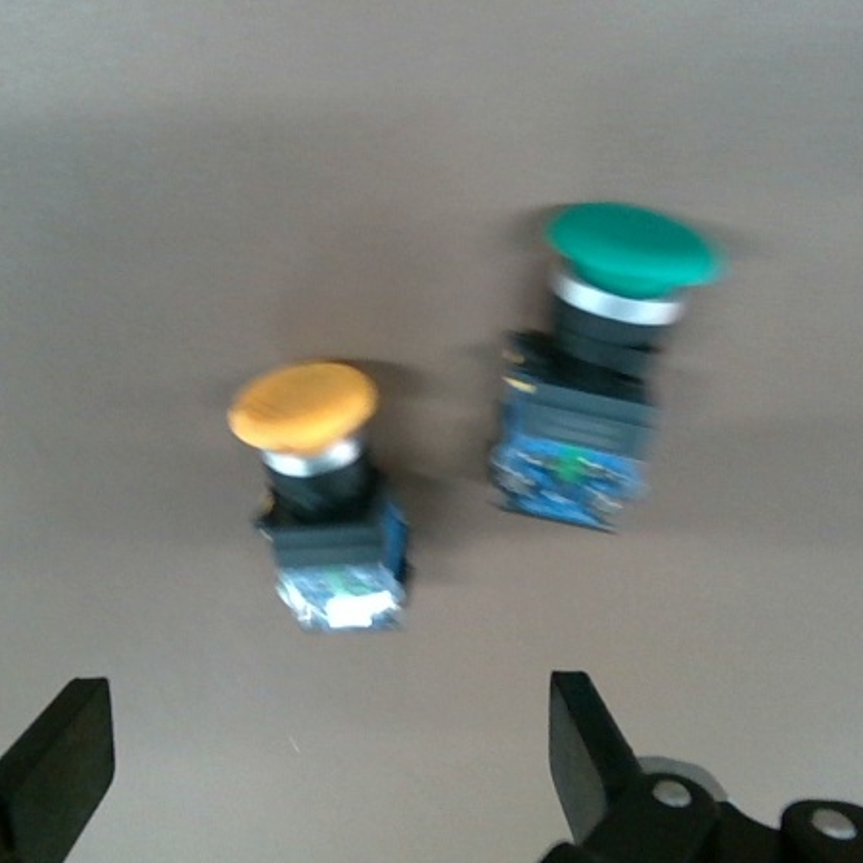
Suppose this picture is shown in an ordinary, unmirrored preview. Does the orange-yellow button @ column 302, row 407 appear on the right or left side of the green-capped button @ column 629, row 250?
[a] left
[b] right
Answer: a
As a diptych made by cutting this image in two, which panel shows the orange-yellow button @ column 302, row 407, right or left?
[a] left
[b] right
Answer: a
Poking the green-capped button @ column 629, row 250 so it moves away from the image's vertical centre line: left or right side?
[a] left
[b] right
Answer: a
